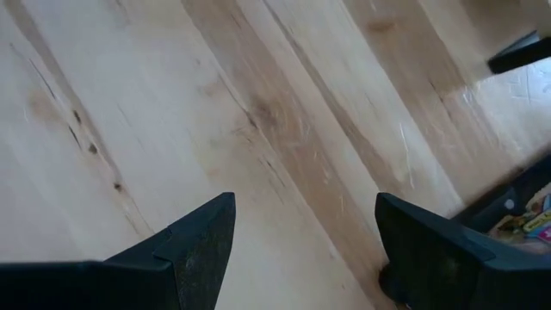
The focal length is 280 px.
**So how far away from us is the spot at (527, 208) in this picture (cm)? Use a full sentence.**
The scene depth at the spot at (527, 208) is 17.9cm.

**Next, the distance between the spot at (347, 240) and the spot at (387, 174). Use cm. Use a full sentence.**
Between the spot at (347, 240) and the spot at (387, 174), the distance is 5.0cm.

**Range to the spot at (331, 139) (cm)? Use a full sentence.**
In this image, the depth of the spot at (331, 139) is roughly 17.6cm.

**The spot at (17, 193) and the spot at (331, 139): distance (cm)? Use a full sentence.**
Measured in 3D, the distance from the spot at (17, 193) to the spot at (331, 139) is 18.9cm.

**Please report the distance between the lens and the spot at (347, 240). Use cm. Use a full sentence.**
The distance between the lens and the spot at (347, 240) is 17.6cm.

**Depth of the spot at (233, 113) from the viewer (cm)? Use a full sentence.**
The range from the camera to the spot at (233, 113) is 17.1cm.

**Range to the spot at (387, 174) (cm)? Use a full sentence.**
Measured from the camera, the spot at (387, 174) is 17.8cm away.

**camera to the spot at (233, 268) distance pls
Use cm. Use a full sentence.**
The estimated depth of the spot at (233, 268) from the camera is 17.1cm.

